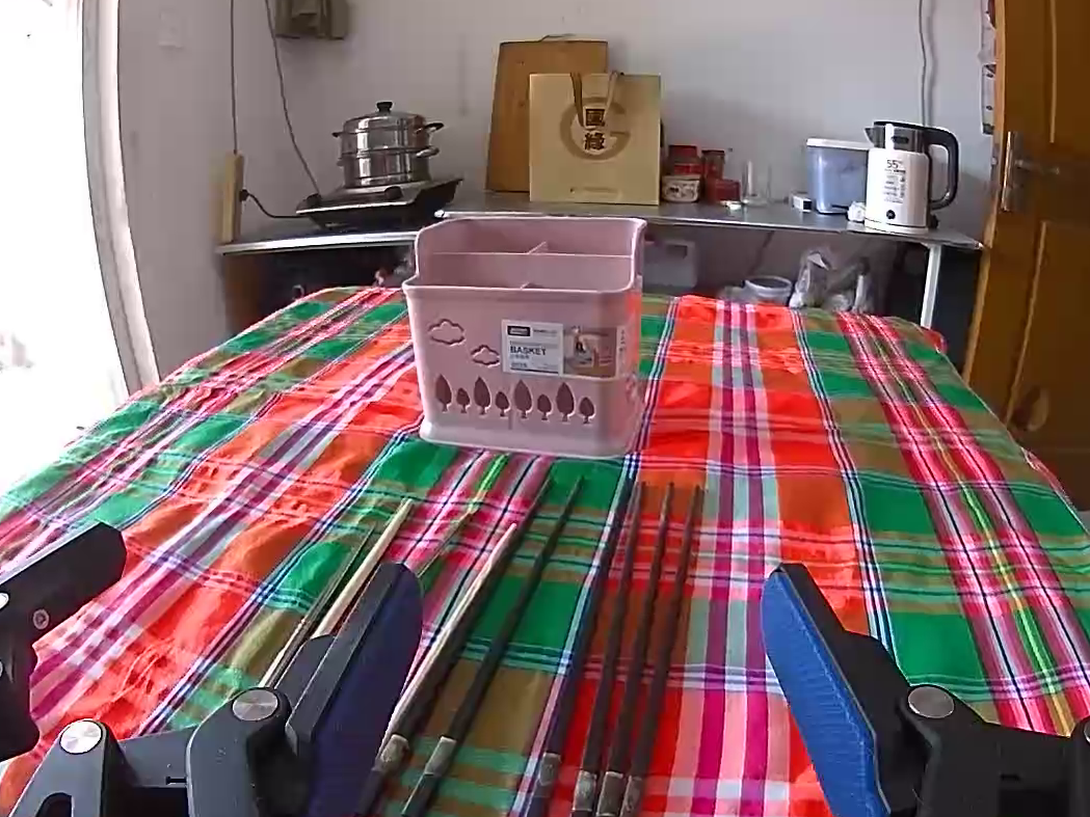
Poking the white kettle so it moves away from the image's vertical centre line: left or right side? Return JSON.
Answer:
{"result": "left"}
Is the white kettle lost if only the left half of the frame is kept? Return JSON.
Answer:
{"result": "yes"}
